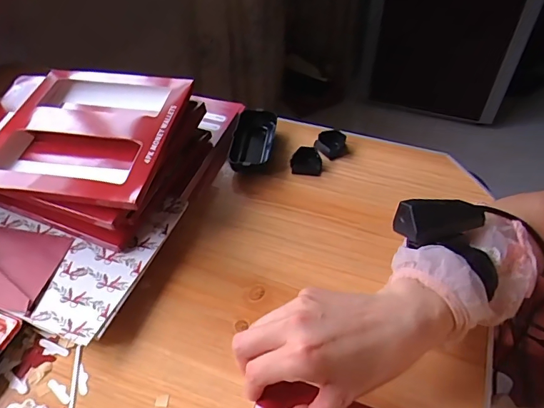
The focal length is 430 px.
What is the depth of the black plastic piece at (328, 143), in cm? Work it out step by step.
Edges: (314, 145), (346, 145)
Physical span ≈ 4.3 cm
Span in pixels = 346 − 314 = 32 px
Distance from the camera = focal length × physical span / span in pixels = 430 × 4.3 / 32 = 57.8 cm
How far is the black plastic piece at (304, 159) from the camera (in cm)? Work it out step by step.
Edges: (289, 161), (322, 161)
Physical span ≈ 4.1 cm
Span in pixels = 322 − 289 = 33 px
Distance from the camera = focal length × physical span / span in pixels = 430 × 4.1 / 33 = 53.4 cm
